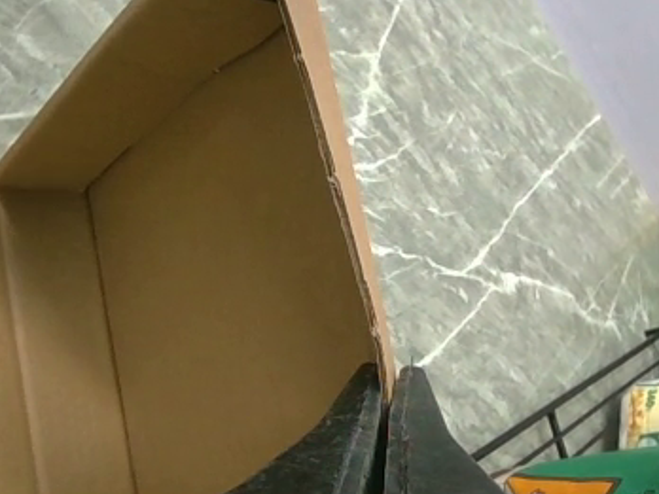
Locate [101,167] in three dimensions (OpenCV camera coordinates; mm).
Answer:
(-69, -24, 238)

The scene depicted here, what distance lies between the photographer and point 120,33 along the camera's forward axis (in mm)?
170

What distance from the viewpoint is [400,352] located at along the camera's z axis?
356mm

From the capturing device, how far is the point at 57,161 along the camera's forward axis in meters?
0.23

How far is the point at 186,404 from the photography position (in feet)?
0.69

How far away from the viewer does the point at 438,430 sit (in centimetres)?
10.5

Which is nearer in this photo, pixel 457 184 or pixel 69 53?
pixel 69 53

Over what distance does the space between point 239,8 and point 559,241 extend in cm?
39.9

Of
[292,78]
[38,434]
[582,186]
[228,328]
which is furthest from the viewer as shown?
[582,186]

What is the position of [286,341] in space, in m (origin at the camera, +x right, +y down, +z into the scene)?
(-0.009, 0.022, 0.172)

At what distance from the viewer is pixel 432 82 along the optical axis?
45.5 cm

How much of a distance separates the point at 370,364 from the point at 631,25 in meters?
0.56

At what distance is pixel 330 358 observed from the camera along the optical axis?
0.16 meters

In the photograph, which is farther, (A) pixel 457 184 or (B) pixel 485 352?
(A) pixel 457 184

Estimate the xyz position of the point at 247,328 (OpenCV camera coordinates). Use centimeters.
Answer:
(-2.0, 2.0, 18.4)

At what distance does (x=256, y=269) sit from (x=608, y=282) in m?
0.44

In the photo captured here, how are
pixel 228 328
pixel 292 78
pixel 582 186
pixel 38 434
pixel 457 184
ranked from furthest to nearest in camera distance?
1. pixel 582 186
2. pixel 457 184
3. pixel 38 434
4. pixel 228 328
5. pixel 292 78

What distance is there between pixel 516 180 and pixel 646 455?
243 mm

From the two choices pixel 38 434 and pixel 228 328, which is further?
pixel 38 434

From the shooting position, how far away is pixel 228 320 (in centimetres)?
19.1

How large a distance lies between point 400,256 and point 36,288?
187 millimetres

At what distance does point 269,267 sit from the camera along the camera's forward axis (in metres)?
0.18

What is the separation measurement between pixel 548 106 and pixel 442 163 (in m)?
0.18
